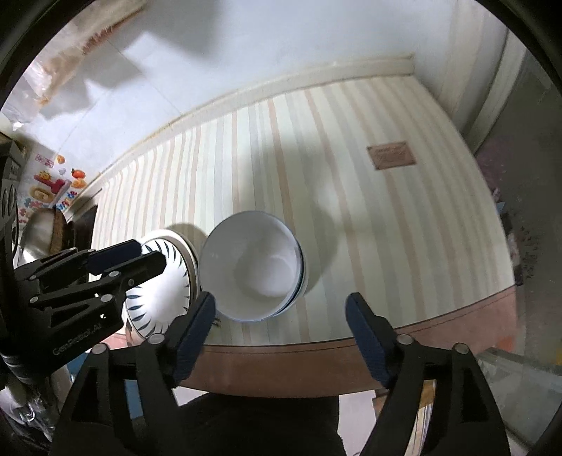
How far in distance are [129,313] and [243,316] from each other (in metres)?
0.29

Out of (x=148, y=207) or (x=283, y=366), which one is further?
(x=148, y=207)

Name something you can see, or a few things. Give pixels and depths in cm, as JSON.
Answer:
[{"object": "striped tablecloth", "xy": [369, 225], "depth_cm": 28.7}]

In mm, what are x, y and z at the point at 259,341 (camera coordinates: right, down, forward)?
(-32, 150, 290)

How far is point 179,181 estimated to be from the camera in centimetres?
41.2

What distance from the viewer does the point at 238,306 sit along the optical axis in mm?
234

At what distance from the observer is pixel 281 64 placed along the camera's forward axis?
33.2 centimetres

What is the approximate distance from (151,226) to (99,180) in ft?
1.29

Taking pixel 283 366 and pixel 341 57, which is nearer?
pixel 283 366

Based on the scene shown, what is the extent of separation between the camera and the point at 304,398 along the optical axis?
0.26m

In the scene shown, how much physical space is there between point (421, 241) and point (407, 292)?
0.243ft

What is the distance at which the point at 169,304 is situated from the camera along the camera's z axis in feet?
1.05

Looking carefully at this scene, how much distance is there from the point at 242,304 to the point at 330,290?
0.392 feet

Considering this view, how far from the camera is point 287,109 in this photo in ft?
1.24

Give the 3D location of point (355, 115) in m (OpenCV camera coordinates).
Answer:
(0.136, -0.228, 0.336)

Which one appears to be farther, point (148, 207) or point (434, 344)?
point (148, 207)

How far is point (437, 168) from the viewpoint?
0.27 meters

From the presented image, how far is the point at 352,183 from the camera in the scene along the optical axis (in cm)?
30.8
